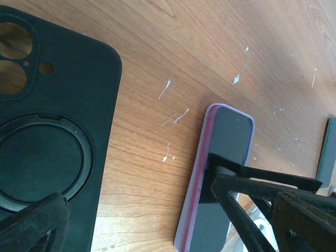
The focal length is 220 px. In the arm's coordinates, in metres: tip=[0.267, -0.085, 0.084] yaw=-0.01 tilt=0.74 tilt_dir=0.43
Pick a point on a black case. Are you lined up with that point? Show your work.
Black case: pixel (47, 132)
Spot straight below the gripper: (107, 169)
Gap right in the image ~ -0.035 m
Gap up in the image ~ 0.029 m
Image right, in the arm's axes = (cos(yaw), sin(yaw)) = (cos(-0.01), sin(-0.01)) = (1.000, -0.010)
Image up, in the arm's axes = (-sin(yaw), cos(yaw)) = (0.010, 1.000)
Move = gap right * image right + gap up * image up = -0.035 * (1.000, -0.010) + 0.029 * (0.010, 1.000) = (-0.035, 0.029) m
New position = tip + move = (0.267, -0.085) + (-0.035, 0.029) = (0.232, -0.056) m
Distance to move = sqrt((-0.035)**2 + 0.029**2) = 0.045 m
Lined up (within 0.02 m)? 0.045 >= 0.02, so no
